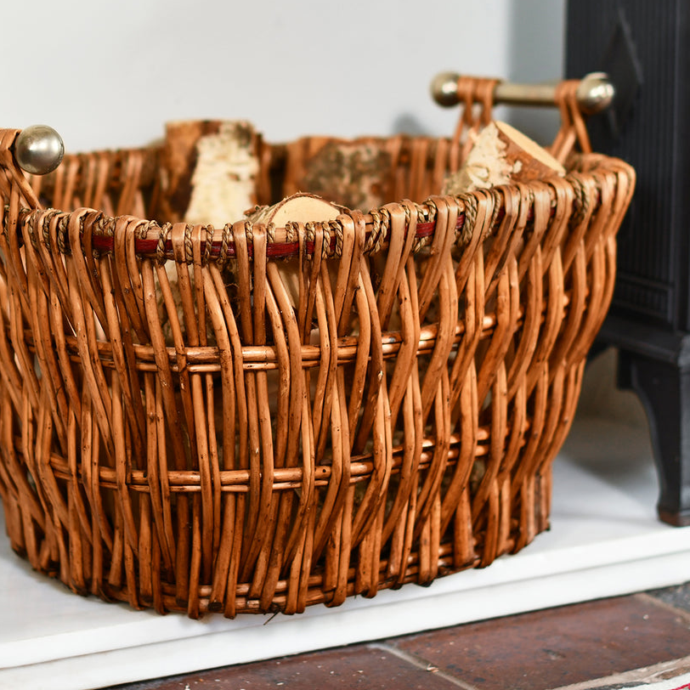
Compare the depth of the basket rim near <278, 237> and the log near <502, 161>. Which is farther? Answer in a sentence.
Given the basket rim near <278, 237> and the log near <502, 161>, the farther one from the lens is the log.

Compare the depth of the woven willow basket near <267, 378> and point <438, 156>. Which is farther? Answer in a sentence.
Given the woven willow basket near <267, 378> and point <438, 156>, the farther one from the lens is point <438, 156>.

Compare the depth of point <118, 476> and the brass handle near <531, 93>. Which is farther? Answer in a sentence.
Given point <118, 476> and the brass handle near <531, 93>, the farther one from the lens is the brass handle near <531, 93>.

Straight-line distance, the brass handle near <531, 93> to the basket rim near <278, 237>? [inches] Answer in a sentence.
The real-world distance between the brass handle near <531, 93> and the basket rim near <278, 237> is approximately 18.0 in.

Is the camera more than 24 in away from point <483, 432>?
Yes

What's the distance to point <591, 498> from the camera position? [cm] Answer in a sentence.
From the viewpoint of this photo, point <591, 498> is 148.4 cm away.

